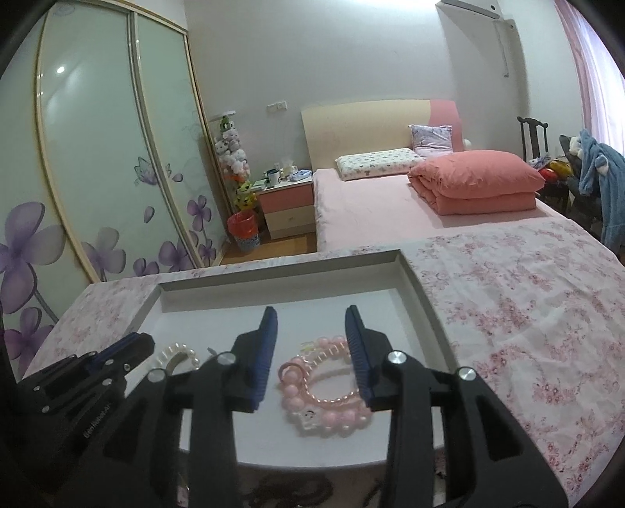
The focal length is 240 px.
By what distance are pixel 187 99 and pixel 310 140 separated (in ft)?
3.838

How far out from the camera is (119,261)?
0.900 meters

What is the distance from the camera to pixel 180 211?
145.0 centimetres

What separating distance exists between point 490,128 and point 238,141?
254.2 centimetres

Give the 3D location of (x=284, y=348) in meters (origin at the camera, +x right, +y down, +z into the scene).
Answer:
(-0.025, 0.088, 0.213)

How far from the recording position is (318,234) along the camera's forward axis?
1.124 metres

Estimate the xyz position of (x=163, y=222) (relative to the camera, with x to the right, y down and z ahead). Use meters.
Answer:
(-0.929, -0.206, 1.292)

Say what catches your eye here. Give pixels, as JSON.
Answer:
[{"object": "pink bead bracelets", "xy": [324, 390]}, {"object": "pearl bracelet", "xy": [178, 353]}]

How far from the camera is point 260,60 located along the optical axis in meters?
1.576

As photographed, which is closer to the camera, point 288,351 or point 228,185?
point 288,351

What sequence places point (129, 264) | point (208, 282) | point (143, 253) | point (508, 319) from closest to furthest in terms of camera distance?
point (508, 319) → point (208, 282) → point (129, 264) → point (143, 253)

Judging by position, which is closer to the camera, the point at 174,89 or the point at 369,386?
the point at 369,386

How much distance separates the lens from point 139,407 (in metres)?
0.049

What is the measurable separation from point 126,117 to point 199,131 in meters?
0.903

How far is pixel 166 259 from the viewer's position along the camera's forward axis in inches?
50.97

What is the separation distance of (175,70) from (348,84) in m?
1.497

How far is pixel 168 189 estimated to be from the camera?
1.322m

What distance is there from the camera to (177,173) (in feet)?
4.725
